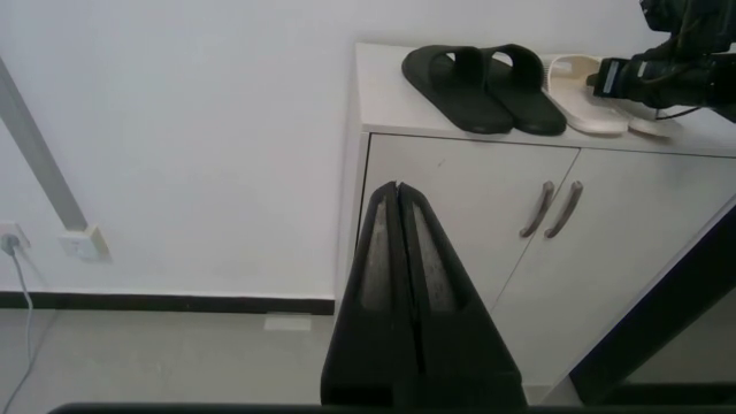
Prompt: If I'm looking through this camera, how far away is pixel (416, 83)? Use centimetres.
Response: 48.3

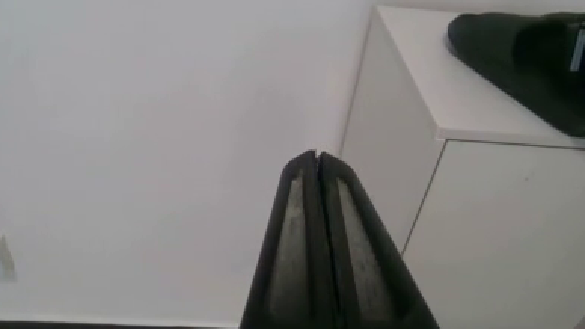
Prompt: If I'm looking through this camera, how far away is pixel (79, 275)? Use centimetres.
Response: 87.1

